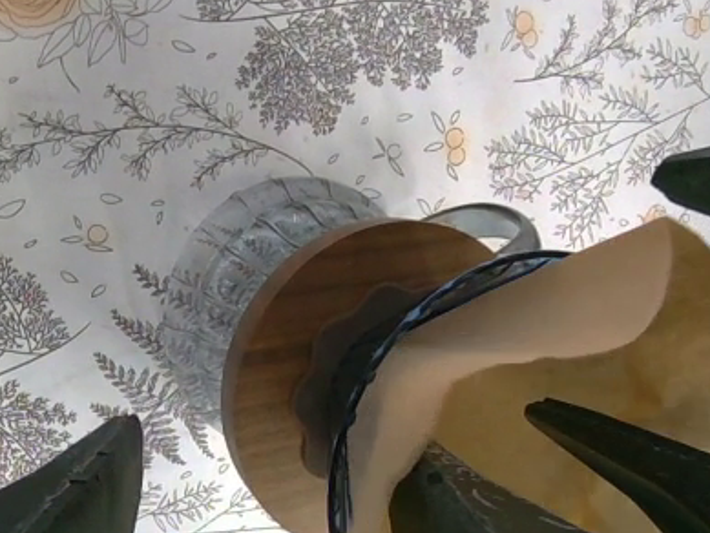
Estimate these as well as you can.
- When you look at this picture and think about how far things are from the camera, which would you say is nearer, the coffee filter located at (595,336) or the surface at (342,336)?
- the coffee filter located at (595,336)
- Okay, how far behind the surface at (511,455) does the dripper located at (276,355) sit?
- 1.1 inches
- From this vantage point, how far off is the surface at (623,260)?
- 5.6 inches
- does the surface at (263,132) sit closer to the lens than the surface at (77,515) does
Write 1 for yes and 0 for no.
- 0
